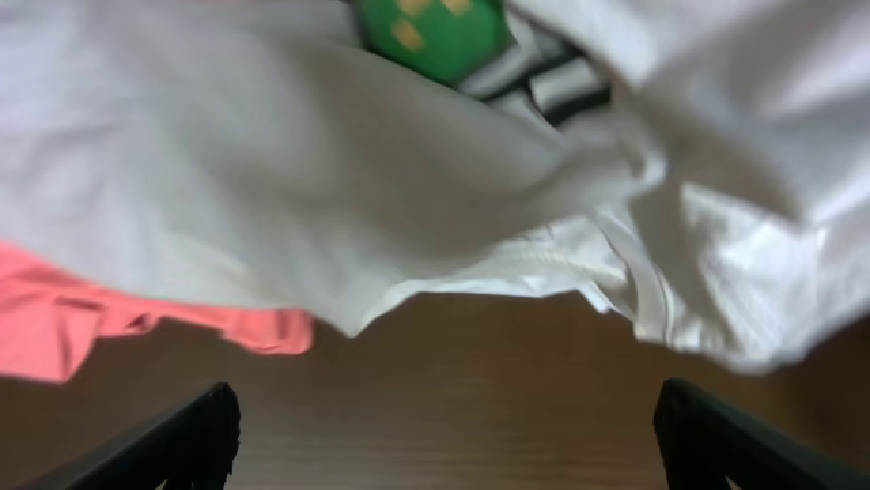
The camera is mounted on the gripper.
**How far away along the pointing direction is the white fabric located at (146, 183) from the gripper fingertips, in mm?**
129 mm ahead.

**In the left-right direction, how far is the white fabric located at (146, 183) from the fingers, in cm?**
I'd say 13.9 cm to the left.

